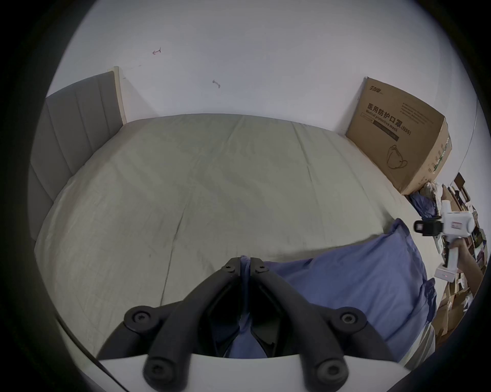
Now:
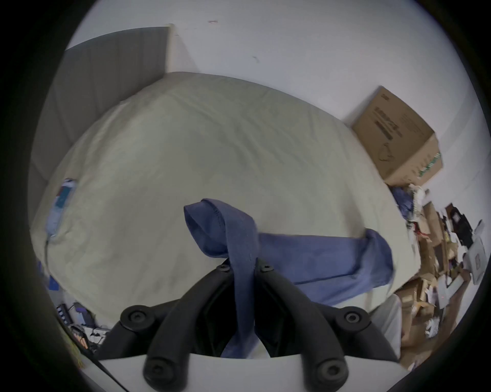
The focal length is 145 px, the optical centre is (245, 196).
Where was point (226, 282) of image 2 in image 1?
on the gripper
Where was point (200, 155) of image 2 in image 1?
[140, 288]
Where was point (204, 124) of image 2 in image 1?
[144, 214]
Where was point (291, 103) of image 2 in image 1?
[272, 128]
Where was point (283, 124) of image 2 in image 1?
[269, 170]
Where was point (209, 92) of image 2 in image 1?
[160, 144]
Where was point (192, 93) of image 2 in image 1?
[138, 153]
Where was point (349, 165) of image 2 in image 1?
[368, 198]
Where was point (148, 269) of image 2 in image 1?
out of view
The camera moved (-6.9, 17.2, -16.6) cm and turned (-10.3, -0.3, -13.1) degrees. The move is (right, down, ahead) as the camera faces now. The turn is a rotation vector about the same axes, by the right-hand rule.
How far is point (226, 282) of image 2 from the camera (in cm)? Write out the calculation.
In image 1: it moves with the camera, so can't triangulate
Estimated depth ≈ 7.5 cm
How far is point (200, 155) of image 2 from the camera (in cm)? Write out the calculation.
In image 1: (140, 288)
Lens distortion: too large to triangulate
Estimated depth ≈ 33.6 cm
